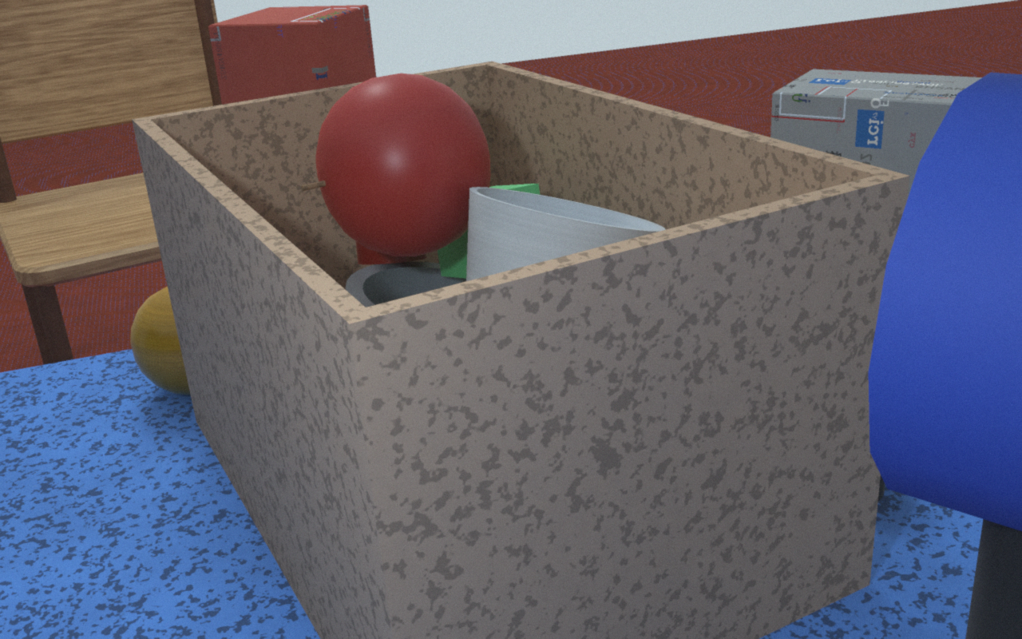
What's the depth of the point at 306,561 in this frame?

15.5 inches

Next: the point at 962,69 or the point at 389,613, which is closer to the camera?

the point at 389,613

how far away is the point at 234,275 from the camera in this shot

14.9 inches

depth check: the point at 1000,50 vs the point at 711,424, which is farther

the point at 1000,50

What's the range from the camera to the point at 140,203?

66.0 inches

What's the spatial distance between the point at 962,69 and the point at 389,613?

181.8 inches

